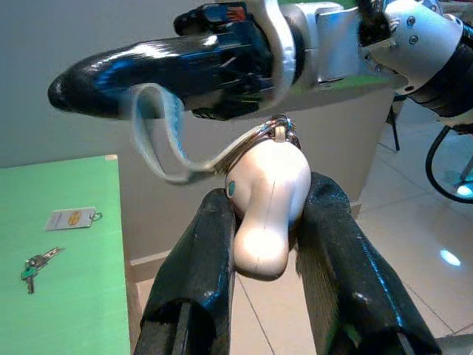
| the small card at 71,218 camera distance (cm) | 54.2 |
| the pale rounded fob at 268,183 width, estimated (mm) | 20 |
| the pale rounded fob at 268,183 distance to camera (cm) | 7.8 |
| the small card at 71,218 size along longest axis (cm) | 7.7 |
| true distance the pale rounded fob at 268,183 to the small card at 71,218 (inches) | 22.2 |
